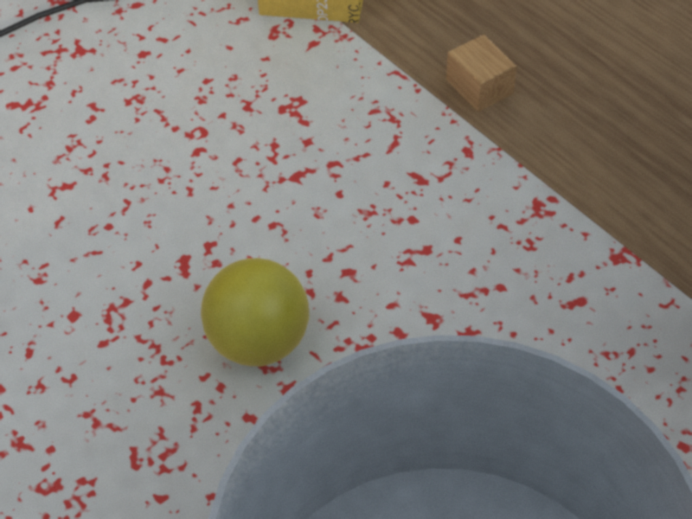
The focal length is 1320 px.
How much distance separates the camera from the block at pixel [481, 73]?
Answer:
Roughly 79.8 centimetres.
Depth of pixel [491, 323] from the viewer?
Answer:
About 72.0 centimetres.
Work out which of pixel [317, 499] and pixel [104, 22] is closer to the camera.
Answer:
Pixel [317, 499] is closer to the camera.
Need to know the nearer one: pixel [231, 284] or pixel [137, 92].
Answer:
Pixel [231, 284], I think.
Estimate how far from the lens the ball at pixel [254, 311] is.
Answer:
Approximately 66.5 centimetres.
please estimate depth for pixel [447, 346]
Answer:
It's 57.9 centimetres away.
Guess how far pixel [447, 69] is from the lens.
Answer:
About 82.2 centimetres.
Between pixel [104, 22] and the ball at pixel [254, 311], what's the distance?
Answer:
It's about 29.7 centimetres.
